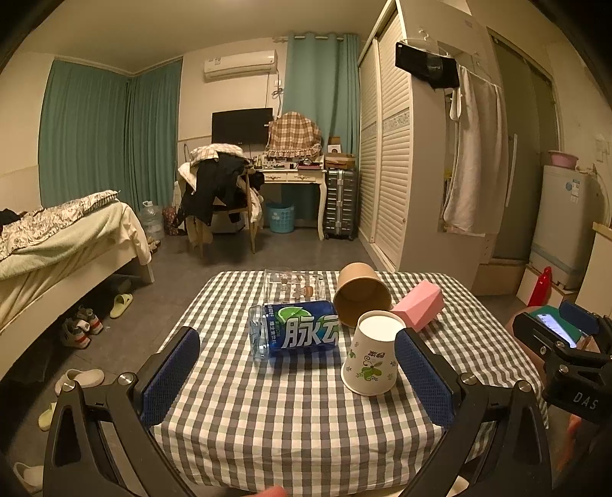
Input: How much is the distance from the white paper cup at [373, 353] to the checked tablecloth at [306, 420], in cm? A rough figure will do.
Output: approximately 10 cm
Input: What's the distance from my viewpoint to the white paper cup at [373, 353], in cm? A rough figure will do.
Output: approximately 21 cm
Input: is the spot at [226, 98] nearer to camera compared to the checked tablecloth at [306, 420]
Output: no
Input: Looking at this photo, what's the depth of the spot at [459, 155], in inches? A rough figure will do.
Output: approximately 37 in
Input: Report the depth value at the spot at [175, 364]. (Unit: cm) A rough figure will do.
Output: approximately 8 cm
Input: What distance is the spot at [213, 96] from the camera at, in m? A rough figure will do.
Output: approximately 2.20 m
